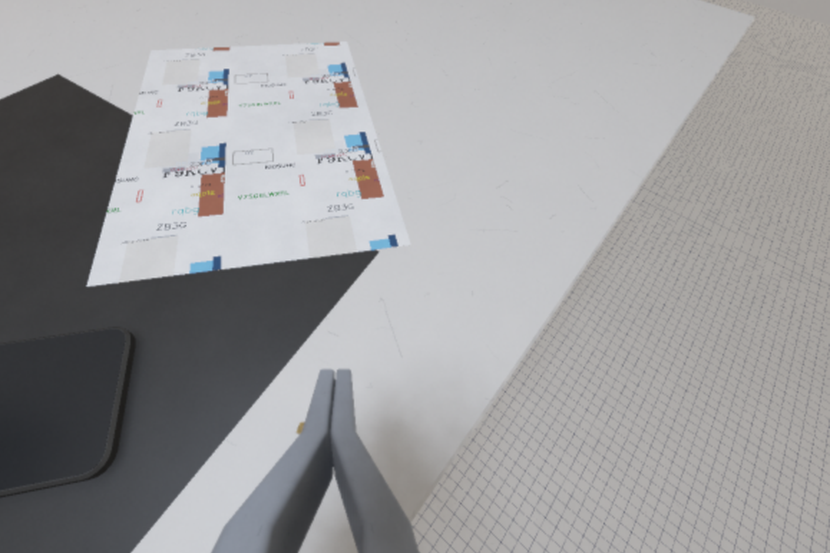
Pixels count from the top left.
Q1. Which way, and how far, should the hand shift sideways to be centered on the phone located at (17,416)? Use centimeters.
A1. left 16.1 centimeters

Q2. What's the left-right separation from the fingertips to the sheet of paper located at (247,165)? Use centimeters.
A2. left 8.8 centimeters

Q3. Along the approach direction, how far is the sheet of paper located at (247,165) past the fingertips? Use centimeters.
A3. 21.6 centimeters

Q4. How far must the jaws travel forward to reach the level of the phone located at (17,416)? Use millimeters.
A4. 40 millimeters

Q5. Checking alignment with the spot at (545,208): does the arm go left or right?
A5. right

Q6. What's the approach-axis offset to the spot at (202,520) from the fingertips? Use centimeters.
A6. 0.7 centimeters

